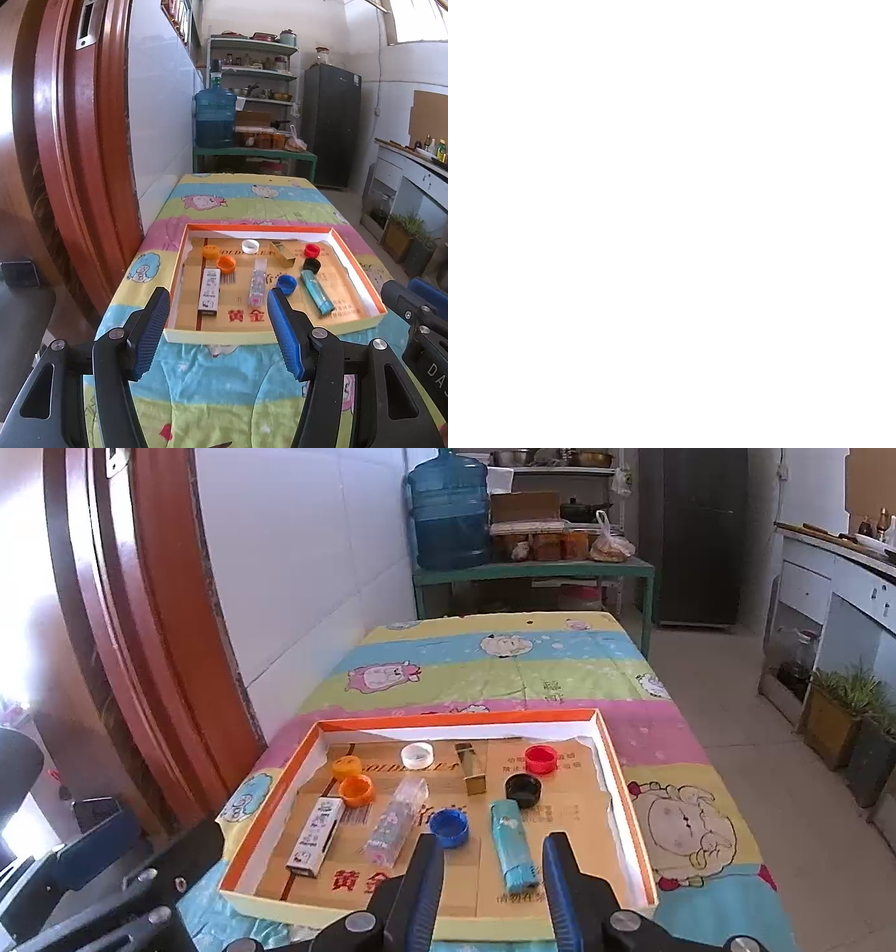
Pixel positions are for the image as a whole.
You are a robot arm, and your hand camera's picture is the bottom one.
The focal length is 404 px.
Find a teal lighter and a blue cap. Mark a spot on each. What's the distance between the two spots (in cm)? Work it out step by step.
Teal lighter: at (512, 840), depth ≈ 28.5 cm
Blue cap: at (450, 825), depth ≈ 30.6 cm
Difference across the image ≈ 4.8 cm
Depth difference = 30.6 - 28.5 = 2.1 cm
Total distance = √(difference across the image² + depth difference²) = √(4.8² + 2.1²) = 5.2 cm
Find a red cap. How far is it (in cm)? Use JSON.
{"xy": [540, 759], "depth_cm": 38.3}
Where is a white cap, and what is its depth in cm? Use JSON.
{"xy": [417, 753], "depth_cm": 39.7}
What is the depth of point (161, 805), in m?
0.422
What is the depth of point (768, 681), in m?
1.427
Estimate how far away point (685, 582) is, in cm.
203.0
